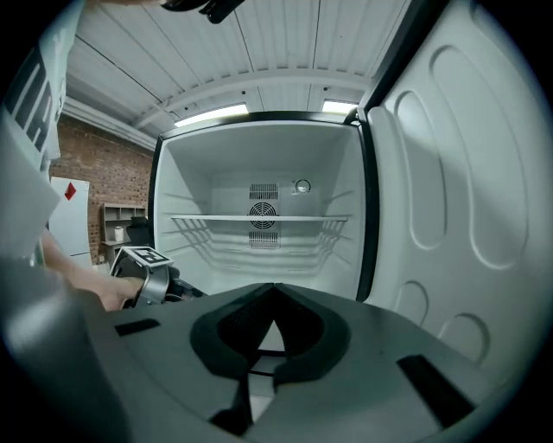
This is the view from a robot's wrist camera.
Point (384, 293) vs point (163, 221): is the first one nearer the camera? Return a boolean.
true
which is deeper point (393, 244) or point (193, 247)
point (193, 247)
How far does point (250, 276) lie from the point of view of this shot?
41.1 centimeters
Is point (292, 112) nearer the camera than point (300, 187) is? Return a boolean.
true
